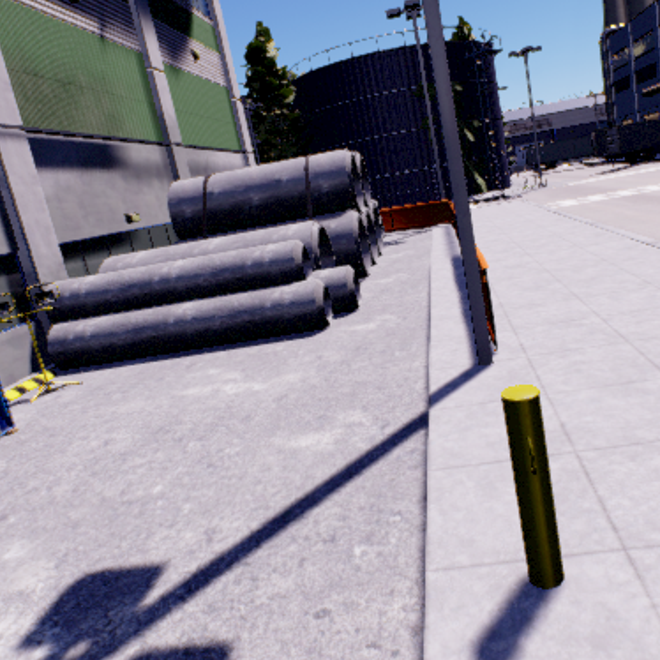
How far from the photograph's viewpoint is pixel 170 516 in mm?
5518

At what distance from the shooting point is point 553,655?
2874mm

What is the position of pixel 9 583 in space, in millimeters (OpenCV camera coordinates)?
(-2562, 2034, 5084)

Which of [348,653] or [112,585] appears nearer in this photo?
[348,653]

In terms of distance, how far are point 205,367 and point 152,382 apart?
0.88 meters

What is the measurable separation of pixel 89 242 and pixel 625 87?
69448 mm

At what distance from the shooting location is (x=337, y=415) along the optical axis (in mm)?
6901

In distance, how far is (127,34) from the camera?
59.4 feet

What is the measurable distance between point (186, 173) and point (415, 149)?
89.4 ft

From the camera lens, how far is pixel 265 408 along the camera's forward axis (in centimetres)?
769

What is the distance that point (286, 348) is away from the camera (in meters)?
10.4

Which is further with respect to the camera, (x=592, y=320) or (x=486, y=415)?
(x=592, y=320)

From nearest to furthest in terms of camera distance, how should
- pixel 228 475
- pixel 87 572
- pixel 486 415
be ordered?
pixel 87 572
pixel 486 415
pixel 228 475

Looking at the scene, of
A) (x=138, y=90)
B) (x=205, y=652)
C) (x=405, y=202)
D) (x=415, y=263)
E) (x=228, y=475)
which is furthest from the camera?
(x=405, y=202)

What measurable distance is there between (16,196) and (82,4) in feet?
23.5

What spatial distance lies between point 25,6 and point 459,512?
15.4m

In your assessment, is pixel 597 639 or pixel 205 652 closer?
pixel 597 639

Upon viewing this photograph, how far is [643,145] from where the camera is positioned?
48.1 metres

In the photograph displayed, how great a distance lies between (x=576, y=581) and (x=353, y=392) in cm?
443

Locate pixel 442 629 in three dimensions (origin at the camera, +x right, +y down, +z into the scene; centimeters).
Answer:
(65, 166, 323)

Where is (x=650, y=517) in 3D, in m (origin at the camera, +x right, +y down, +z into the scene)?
(2.14, 1.25, 3.63)

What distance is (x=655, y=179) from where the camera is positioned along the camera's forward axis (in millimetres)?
30754

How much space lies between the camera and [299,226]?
13790 mm
